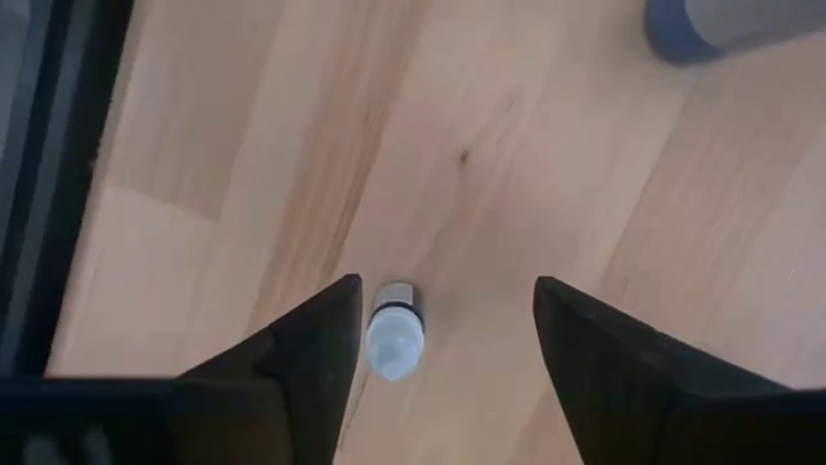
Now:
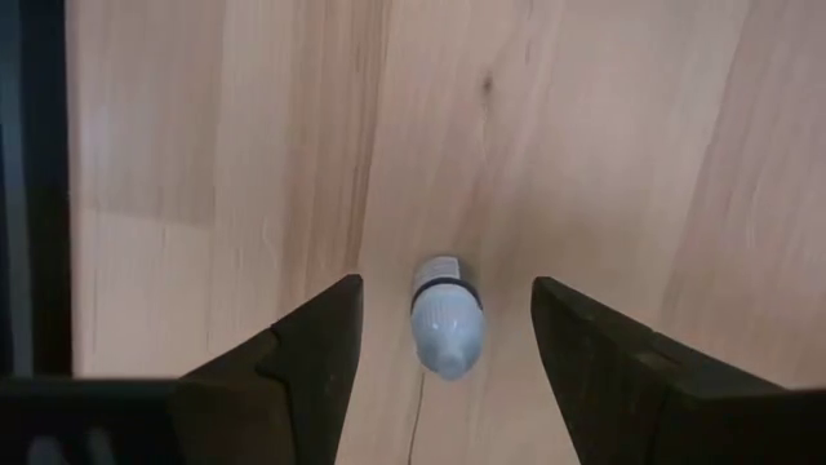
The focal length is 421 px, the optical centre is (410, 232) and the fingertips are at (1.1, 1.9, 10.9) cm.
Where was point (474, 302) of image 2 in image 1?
[418, 323]
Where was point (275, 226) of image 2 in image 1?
[269, 235]
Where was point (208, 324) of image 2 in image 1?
[191, 318]
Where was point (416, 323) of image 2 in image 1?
[371, 335]
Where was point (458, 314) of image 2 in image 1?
[404, 332]
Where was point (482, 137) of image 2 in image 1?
[453, 194]
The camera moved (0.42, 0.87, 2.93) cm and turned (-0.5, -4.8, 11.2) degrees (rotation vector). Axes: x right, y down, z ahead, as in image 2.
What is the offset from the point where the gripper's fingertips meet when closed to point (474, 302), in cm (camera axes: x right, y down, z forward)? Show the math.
In image 1: (418, 323)
Lens distortion: small, but the parallax is too slight for a reliable depth
Depth ≈ 10.3 cm
Right of the camera = (x - centre x) × depth / focal length = (474 - 410) × 10.3 / 421 = 1.6 cm
Down from the camera = (y - centre y) × depth / focal length = (302 - 232) × 10.3 / 421 = 1.7 cm
From the fingertips = (right, down, depth) - fingertips = (1.6, 1.7, 10.3) - (1.1, 1.9, 10.9) = (0.5, -0.2, -0.6) cm
Between the fingers? yes
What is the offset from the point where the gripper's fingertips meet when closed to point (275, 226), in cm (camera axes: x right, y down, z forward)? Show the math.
In image 1: (269, 235)
Lens distortion: small
Corrected for the turn = (269, 235) rotated by (0.5, 4.8, -11.2) degrees = (310, 255)
Parallax in x = 310 - 275 = 35 px
Pixels from centre = 310 - 410 = -100 px
Depth = (focal length × move right - pixels from centre × move ahead) / parallax = (421 × 0.42 - (-100) × 2.93) / 35 = (176.82 - (-293)) / 35 = 469.82 / 35 = 13.4 cm
Right of the camera = (x - centre x) × depth / focal length = (275 - 410) × 13.4 / 421 = -4.3 cm
Down from the camera = (y - centre y) × depth / focal length = (226 - 232) × 13.4 / 421 = -0.2 cm
From the fingertips = (right, down, depth) - fingertips = (-4.3, -0.2, 13.4) - (1.1, 1.9, 10.9) = (-5.4, -2.1, 2.5) cm
Between the fingers? no
